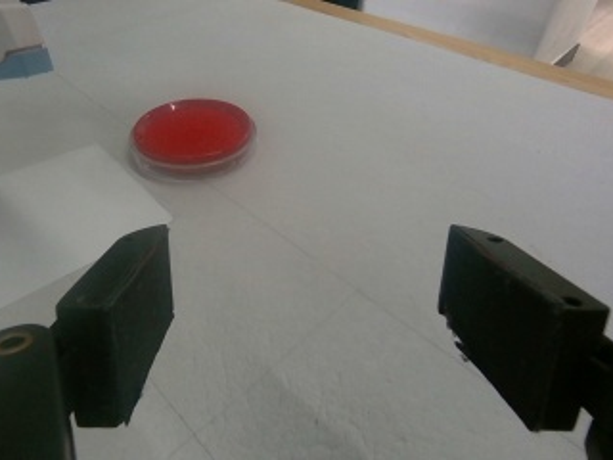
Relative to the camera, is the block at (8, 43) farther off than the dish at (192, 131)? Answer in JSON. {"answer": false}
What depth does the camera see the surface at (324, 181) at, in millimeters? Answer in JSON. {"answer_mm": 250}
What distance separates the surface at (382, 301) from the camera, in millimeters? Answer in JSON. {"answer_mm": 188}
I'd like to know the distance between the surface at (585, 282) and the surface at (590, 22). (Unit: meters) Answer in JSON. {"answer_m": 2.828}
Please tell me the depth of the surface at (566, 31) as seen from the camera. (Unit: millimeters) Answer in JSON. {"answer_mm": 1681}
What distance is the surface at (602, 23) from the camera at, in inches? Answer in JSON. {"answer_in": 93.4}
